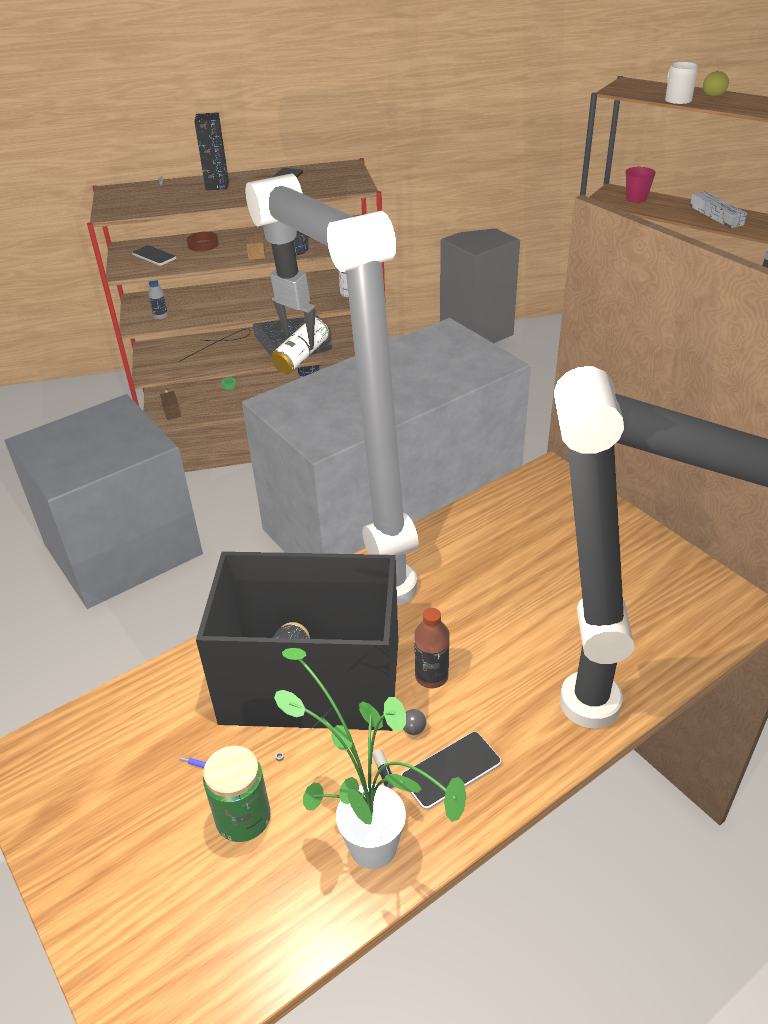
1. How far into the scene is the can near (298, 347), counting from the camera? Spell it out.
one hundred seventy-five centimetres
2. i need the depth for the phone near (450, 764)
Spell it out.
one hundred forty-four centimetres
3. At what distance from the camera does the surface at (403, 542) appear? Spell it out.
one hundred sixty-three centimetres
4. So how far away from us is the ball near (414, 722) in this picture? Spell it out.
one hundred forty-six centimetres
